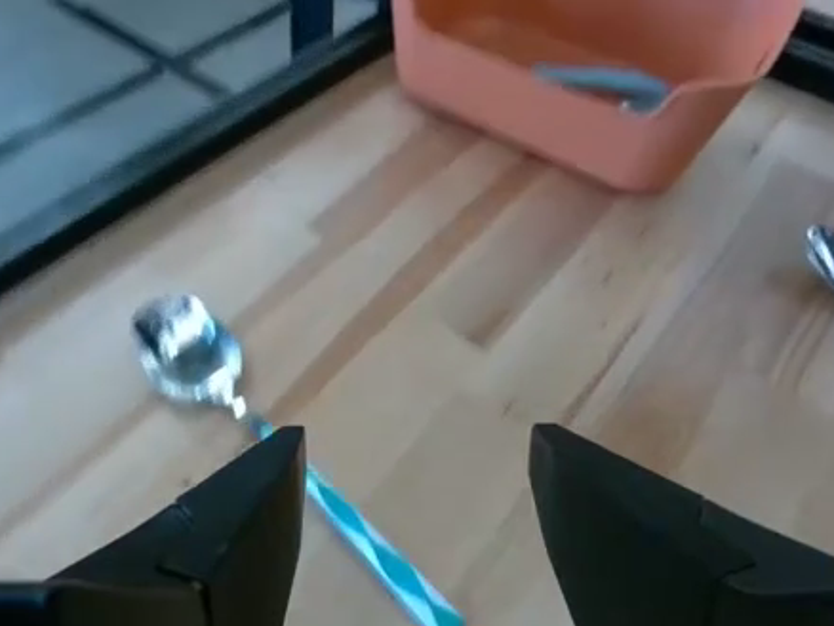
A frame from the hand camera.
What's the planar correction from the current tool axis to the light blue handle at pixel column 442, row 621? A rough figure will do. Spell it out. fourteen millimetres right / ninety-eight millimetres down
What's the planar correction from the current tool axis to the orange bin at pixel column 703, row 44? A rough figure will do. Spell it out. one hundred ninety-one millimetres right / one hundred two millimetres up
How should I move, left or right, to get my gripper in line with the spoon at pixel column 193, row 360? left
